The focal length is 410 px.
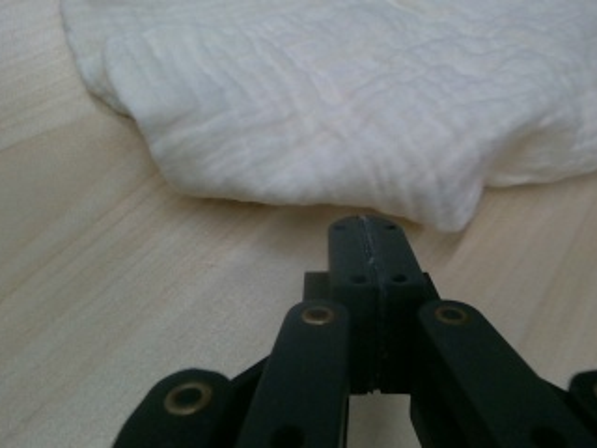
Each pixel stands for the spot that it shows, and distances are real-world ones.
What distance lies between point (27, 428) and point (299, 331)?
7.2 cm

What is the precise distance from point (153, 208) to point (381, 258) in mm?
74

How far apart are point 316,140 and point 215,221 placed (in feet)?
0.13

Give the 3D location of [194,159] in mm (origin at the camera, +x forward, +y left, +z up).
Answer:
(124, 31, 19)

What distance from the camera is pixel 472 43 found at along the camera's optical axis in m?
0.17

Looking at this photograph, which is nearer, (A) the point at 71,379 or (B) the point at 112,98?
(A) the point at 71,379

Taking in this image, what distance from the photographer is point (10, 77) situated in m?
0.14

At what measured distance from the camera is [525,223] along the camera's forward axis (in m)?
0.14

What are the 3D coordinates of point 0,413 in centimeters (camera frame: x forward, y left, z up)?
(9.5, 6.7, -4.3)

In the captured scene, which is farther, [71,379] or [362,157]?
[362,157]

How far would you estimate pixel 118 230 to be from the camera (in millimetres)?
120

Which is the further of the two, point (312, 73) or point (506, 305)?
point (312, 73)

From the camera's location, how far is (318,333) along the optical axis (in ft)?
0.22

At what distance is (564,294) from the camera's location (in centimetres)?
12.9

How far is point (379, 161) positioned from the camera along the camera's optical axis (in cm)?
12.7

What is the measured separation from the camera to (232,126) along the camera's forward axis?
0.13m

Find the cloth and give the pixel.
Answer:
(375, 92)

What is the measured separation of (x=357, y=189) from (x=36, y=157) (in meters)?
0.10
